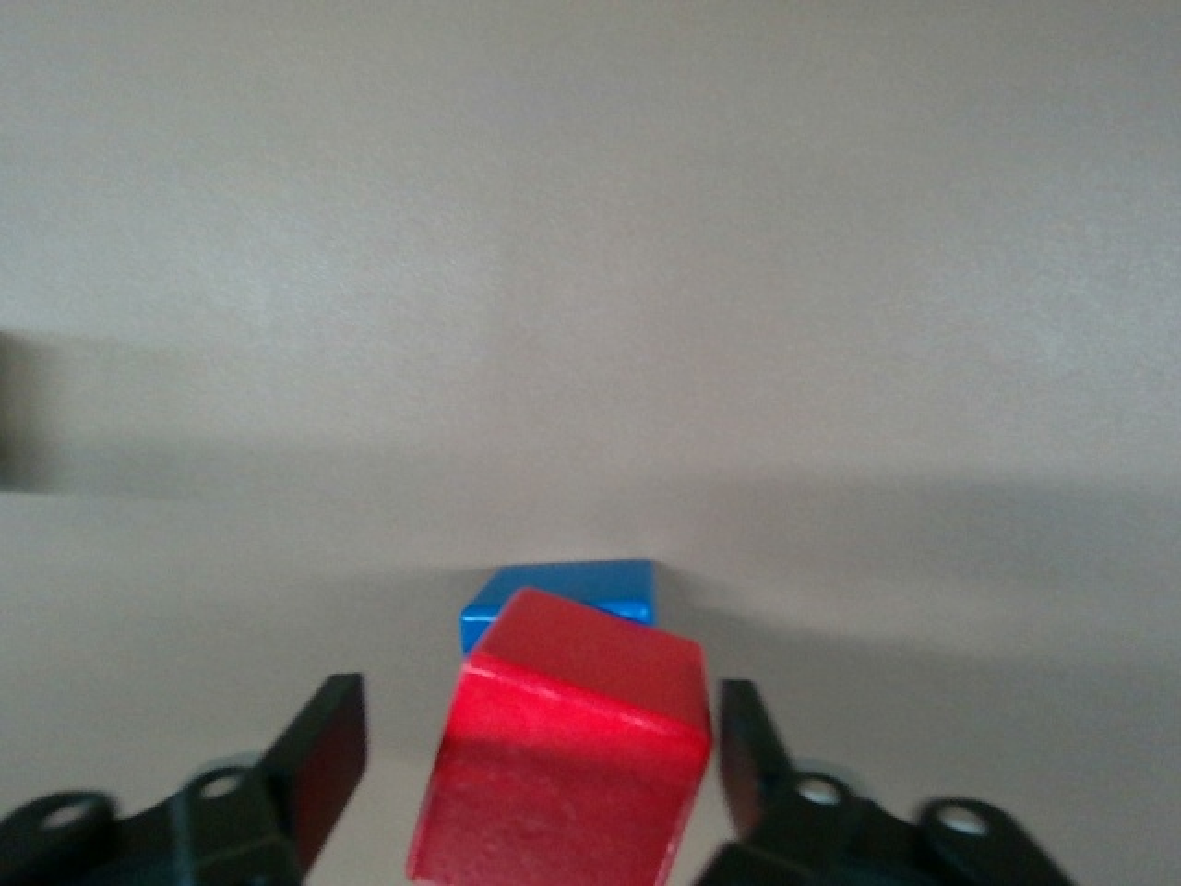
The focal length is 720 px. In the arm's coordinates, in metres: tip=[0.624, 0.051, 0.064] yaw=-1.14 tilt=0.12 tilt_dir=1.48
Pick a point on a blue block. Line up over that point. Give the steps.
Blue block: at (613, 586)
Where the gripper would land: (548, 705)
Gap right in the image ≈ 0.012 m
Gap up in the image ≈ 0.017 m
Image right, in the arm's axes = (cos(yaw), sin(yaw)) = (cos(-1.14), sin(-1.14)) = (0.418, -0.909)
Image up, in the arm's axes = (-sin(yaw), cos(yaw)) = (0.909, 0.418)
Move = gap right × image right + gap up × image up = 0.012 × (0.418, -0.909) + 0.017 × (0.909, 0.418) = (0.020, -0.004) m
New position = tip + move = (0.624, 0.051) + (0.020, -0.004) = (0.644, 0.047) m
Length of the move = √(0.020² + (-0.004)²) = 0.02040 m
Already lined up (within 0.02 m)? 0.02040 ≥ 0.02, so no
